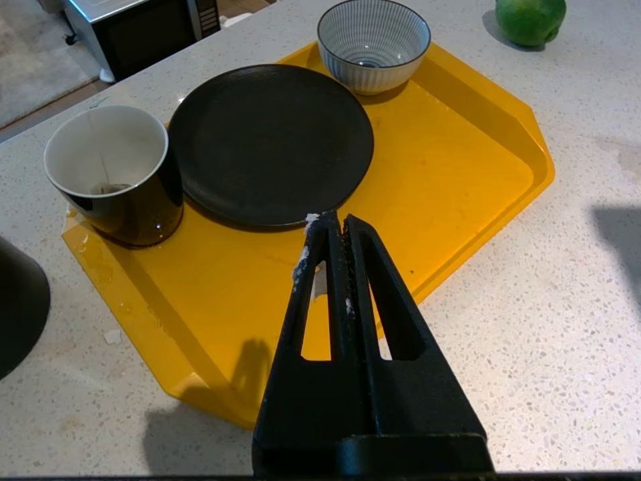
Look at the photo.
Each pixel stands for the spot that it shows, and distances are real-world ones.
> Point (260, 354) from point (589, 348), distance? No need to be exact.
~0.27m.
> What's the camera's distance to point (427, 77)? No need to be exact.
~0.49m.
> Please tell me the depth of point (589, 274) as seen from the camera. No need to be exact.
~0.39m.
